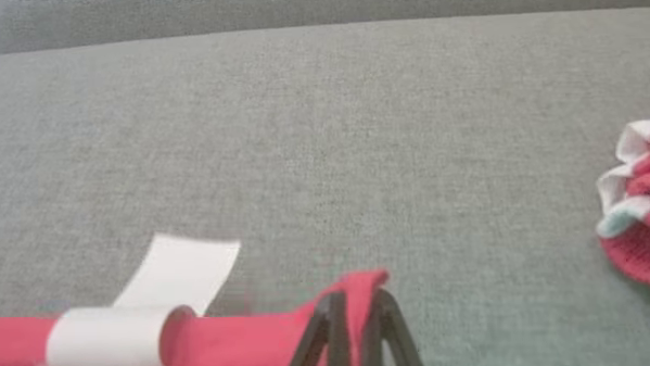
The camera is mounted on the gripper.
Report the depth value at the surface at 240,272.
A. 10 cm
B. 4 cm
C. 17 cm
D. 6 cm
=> C
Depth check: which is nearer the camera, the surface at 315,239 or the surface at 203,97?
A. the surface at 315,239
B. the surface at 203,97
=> A
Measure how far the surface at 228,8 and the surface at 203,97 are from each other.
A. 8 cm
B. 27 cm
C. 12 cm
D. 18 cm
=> D
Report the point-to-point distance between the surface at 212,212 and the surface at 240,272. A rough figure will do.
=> 3 cm
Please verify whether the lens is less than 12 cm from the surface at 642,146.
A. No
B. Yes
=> A
